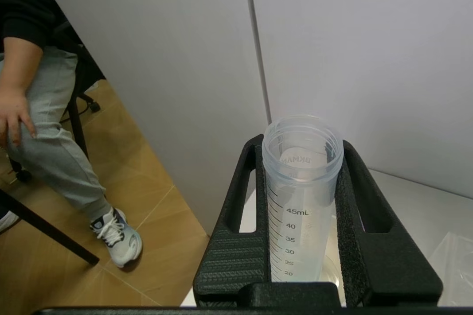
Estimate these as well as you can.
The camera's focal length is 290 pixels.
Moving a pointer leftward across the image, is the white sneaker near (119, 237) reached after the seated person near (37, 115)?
no
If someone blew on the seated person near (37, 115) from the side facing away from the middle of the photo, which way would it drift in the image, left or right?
right
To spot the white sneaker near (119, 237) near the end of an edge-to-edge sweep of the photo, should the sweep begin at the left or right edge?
right
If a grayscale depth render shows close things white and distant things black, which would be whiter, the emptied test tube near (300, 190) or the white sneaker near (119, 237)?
the emptied test tube
